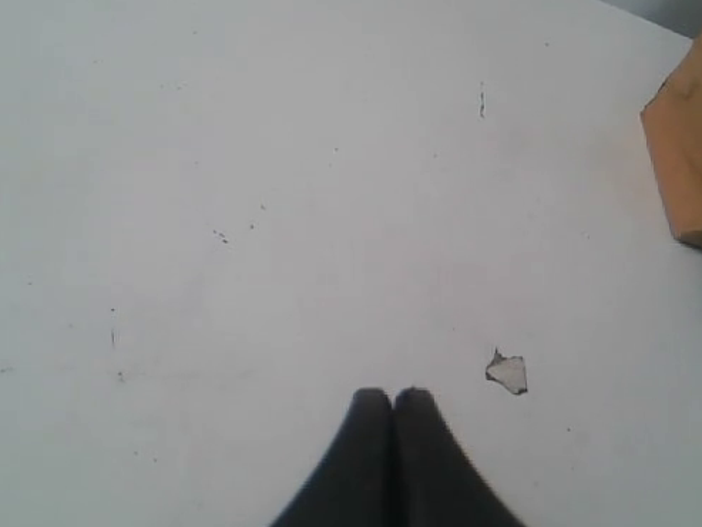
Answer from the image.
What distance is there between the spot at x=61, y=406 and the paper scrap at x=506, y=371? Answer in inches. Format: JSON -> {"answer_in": 7.0}
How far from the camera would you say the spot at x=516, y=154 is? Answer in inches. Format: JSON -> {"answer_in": 16.9}
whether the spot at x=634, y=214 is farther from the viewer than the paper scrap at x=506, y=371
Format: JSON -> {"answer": true}
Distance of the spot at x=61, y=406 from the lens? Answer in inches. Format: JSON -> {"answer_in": 9.2}
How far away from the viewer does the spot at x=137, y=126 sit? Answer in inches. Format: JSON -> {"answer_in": 13.2}
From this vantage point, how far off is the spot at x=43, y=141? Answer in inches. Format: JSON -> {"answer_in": 12.2}
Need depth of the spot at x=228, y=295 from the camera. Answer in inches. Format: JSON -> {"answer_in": 11.2}
